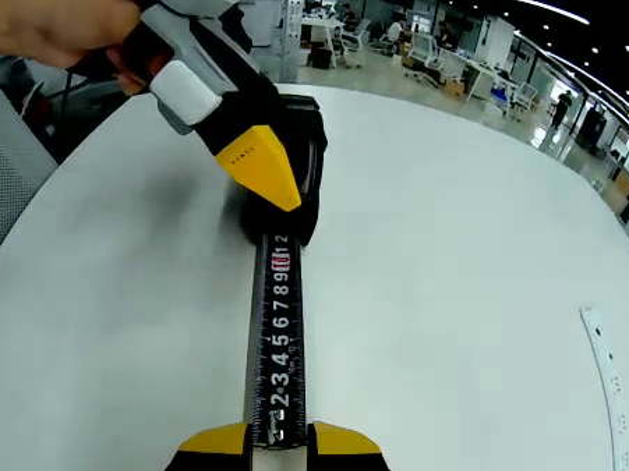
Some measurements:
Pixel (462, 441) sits 112 mm from the camera.
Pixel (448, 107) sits 3026 mm from the camera.
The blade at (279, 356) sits 123 mm from the camera.
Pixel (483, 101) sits 3773 mm from the camera.
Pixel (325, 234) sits 197 mm from the camera.
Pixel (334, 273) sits 174 mm from the camera.
